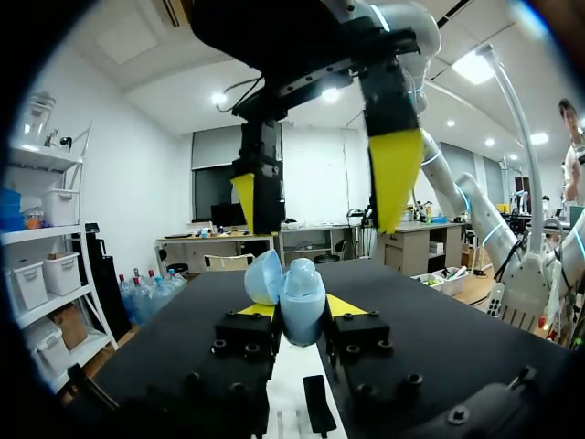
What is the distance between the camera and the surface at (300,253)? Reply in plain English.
The estimated depth of the surface at (300,253) from the camera is 275.6 centimetres.
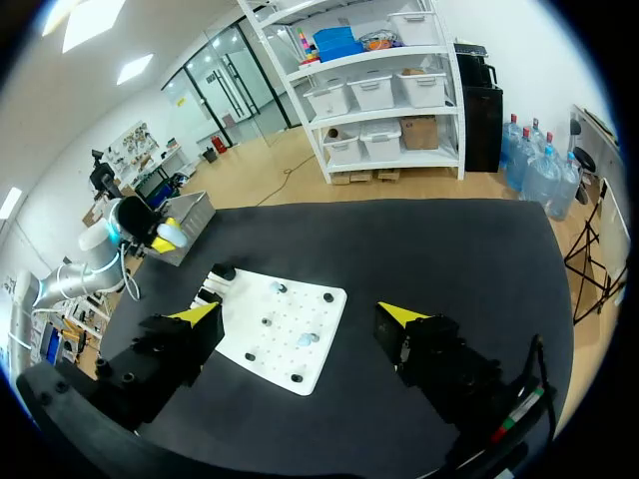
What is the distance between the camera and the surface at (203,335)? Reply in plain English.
The estimated depth of the surface at (203,335) from the camera is 8.0 centimetres.
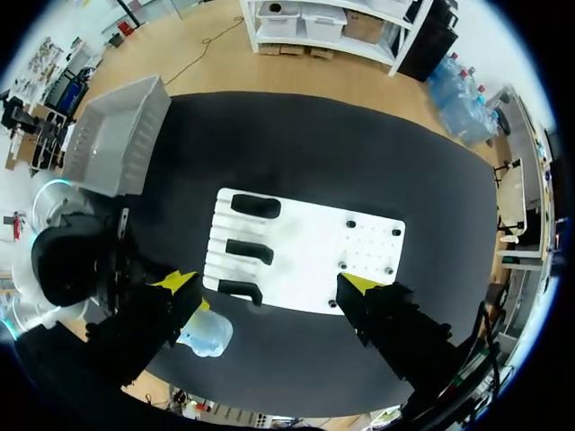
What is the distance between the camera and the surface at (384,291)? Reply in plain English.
The estimated depth of the surface at (384,291) from the camera is 6.7 centimetres.
